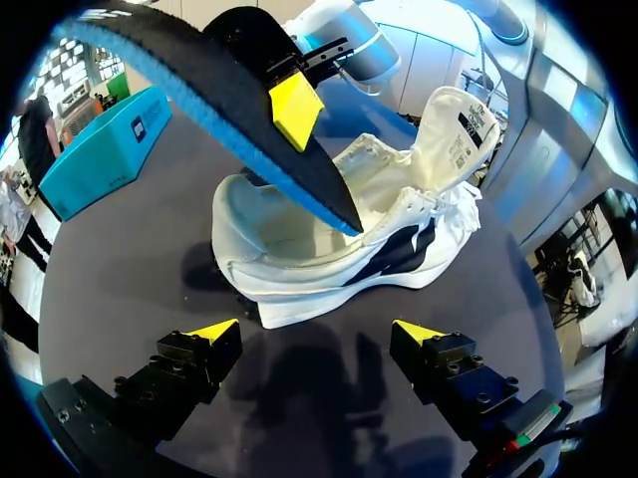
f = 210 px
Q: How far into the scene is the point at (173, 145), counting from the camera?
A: 347mm
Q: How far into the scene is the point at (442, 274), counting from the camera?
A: 212mm
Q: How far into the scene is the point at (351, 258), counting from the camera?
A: 125mm
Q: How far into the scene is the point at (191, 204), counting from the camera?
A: 251mm
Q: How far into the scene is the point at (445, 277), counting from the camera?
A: 210mm
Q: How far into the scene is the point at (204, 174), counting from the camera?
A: 287mm
